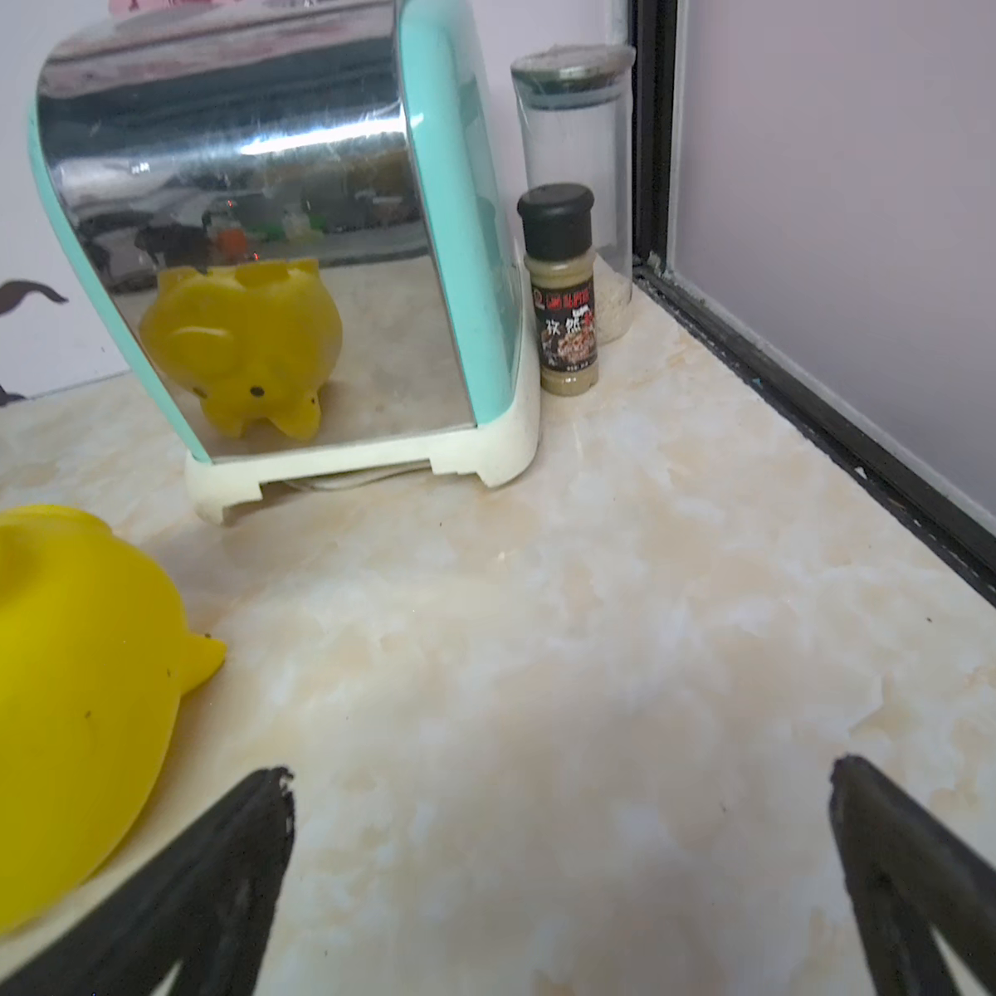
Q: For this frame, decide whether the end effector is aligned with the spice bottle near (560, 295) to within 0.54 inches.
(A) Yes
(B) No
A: B
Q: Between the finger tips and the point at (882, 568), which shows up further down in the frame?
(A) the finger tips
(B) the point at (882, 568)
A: A
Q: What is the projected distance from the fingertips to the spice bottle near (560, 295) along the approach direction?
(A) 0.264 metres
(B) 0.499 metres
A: A
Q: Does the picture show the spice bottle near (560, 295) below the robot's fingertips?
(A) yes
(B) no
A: B
